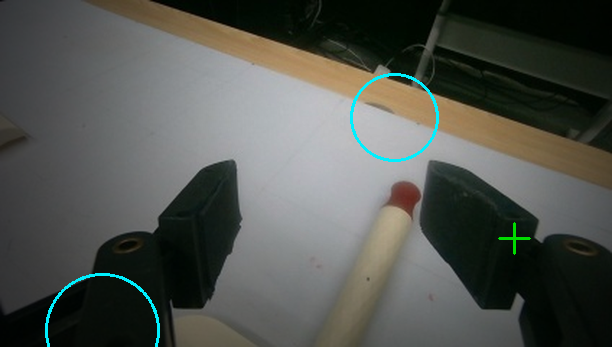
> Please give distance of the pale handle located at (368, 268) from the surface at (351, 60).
Roughly 67.4 in
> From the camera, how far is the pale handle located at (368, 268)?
Roughly 7.4 in
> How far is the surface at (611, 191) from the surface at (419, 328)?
Roughly 8.6 in
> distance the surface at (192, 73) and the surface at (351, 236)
Roughly 10.1 in
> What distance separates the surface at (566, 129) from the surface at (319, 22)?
Roughly 53.2 in
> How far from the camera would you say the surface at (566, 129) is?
Roughly 57.8 in
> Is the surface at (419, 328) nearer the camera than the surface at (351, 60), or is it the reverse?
The surface at (419, 328)
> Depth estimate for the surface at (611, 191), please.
Roughly 10.2 in
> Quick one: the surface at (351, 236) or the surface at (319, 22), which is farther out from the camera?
The surface at (319, 22)
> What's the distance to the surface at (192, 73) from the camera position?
Roughly 13.7 in
